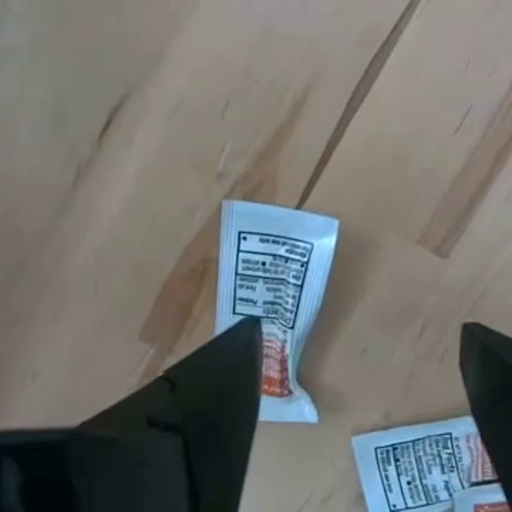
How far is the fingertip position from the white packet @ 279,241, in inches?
1.5
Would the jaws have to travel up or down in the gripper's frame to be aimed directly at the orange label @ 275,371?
down
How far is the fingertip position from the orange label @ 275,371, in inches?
1.5
